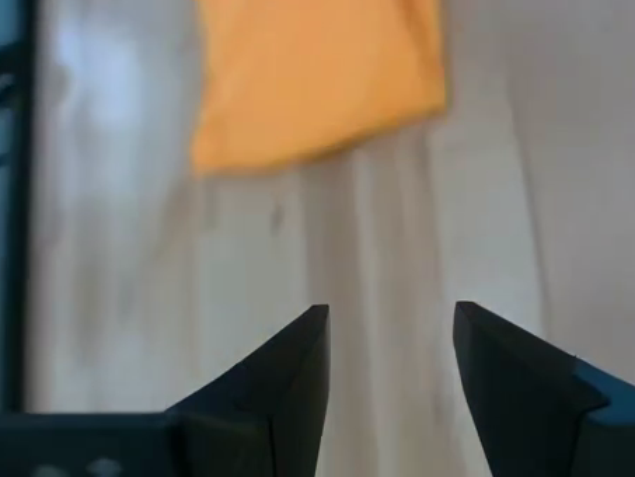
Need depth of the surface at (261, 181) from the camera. 29 centimeters
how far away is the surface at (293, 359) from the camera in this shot 7 centimeters
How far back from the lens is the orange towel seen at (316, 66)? 28 centimeters
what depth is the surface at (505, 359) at 7 centimeters
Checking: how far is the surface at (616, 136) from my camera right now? 18 centimeters
